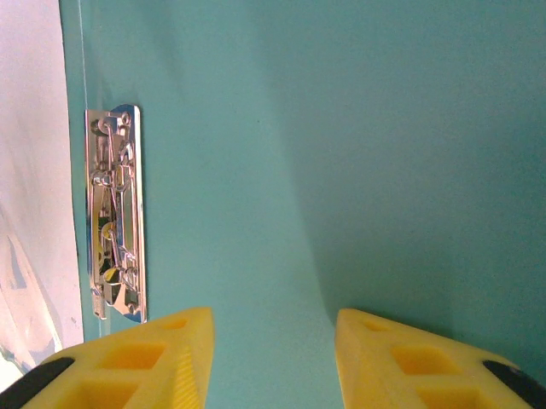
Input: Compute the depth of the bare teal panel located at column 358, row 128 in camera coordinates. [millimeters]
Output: 84 millimeters
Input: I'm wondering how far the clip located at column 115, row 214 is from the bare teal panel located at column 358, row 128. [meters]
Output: 0.115 meters
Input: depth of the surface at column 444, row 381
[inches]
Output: 2.3 inches
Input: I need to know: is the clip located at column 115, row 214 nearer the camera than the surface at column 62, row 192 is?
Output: Yes
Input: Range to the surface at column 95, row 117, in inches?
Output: 6.0 inches
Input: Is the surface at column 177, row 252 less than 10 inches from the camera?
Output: Yes
